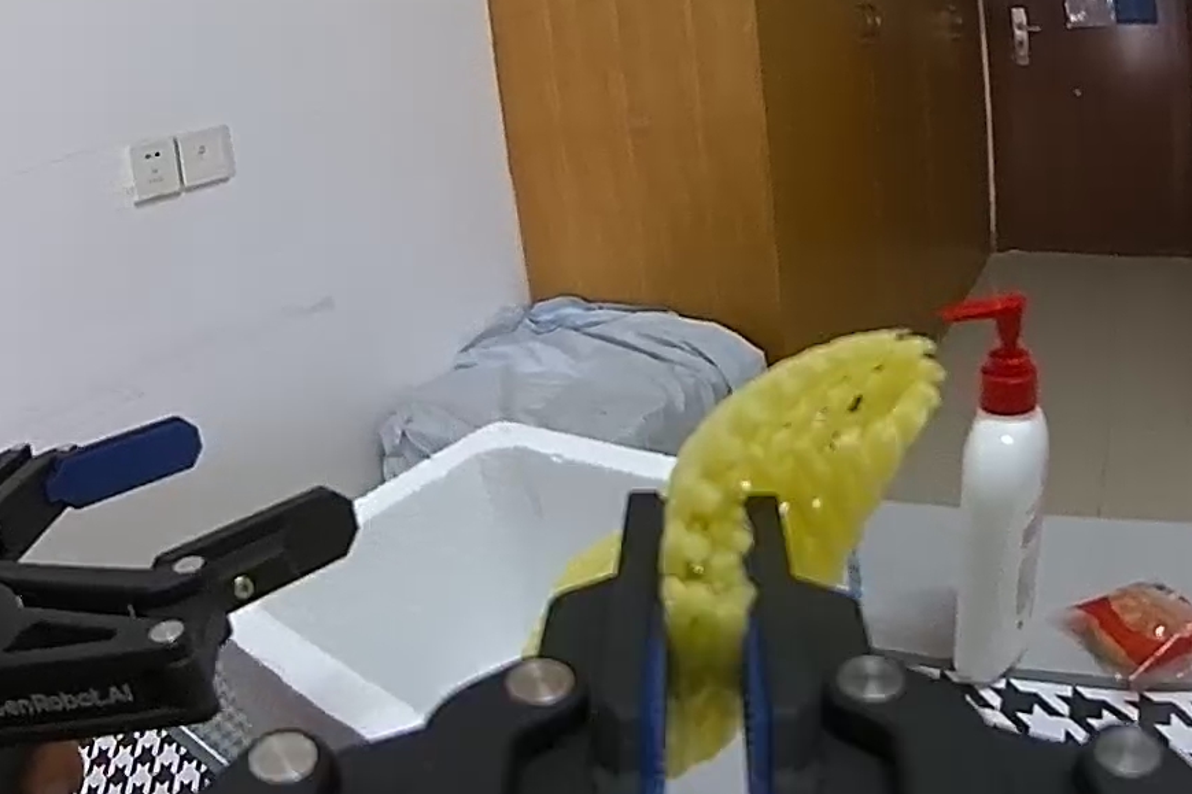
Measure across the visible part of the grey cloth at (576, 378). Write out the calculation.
Actual span ≈ 65.1 cm
Edge pixels: (415, 392), (763, 363)
Span in the image = √((763 − 415)² + (392 − 363)²) = 349 px
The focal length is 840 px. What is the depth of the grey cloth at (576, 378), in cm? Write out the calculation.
Distance = focal length × actual span / span in the image = 840 × 65.1 / 349 = 156.7 cm
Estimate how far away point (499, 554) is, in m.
0.368
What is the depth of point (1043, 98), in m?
3.510
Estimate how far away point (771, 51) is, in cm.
147.1
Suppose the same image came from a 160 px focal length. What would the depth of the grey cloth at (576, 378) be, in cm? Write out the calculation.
Distance = focal length × actual span / span in the image = 160 × 65.1 / 349 = 29.8 cm
